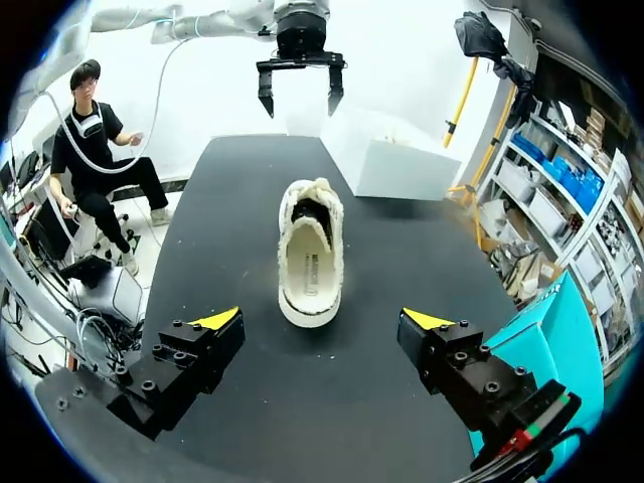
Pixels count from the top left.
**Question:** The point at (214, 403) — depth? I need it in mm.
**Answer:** Approximately 155 mm

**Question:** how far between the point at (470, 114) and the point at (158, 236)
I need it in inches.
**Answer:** Approximately 106.5 in

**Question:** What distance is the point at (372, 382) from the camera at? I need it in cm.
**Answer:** Approximately 20.5 cm

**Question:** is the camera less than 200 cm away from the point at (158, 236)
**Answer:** Yep

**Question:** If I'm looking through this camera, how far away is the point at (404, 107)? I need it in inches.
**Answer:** Approximately 50.3 in

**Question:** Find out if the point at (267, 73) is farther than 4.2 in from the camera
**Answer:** Yep

